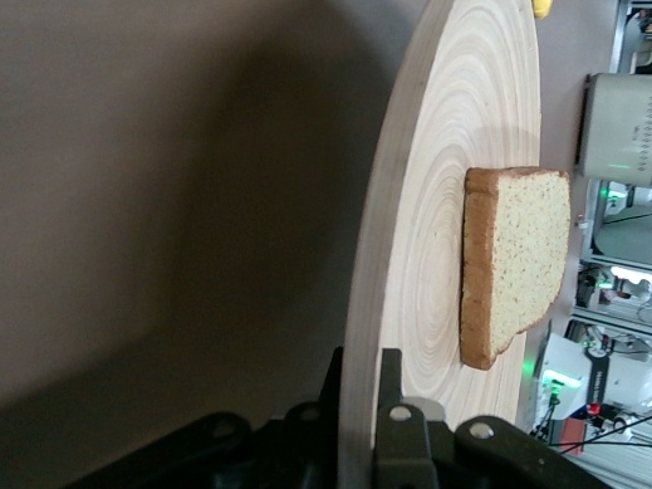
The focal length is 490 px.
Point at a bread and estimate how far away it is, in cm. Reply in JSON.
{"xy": [516, 213], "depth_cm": 25.9}
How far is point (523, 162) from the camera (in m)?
0.333
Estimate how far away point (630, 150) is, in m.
1.076
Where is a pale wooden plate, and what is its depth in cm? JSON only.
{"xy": [464, 108], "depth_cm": 22.3}
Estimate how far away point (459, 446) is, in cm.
10.8
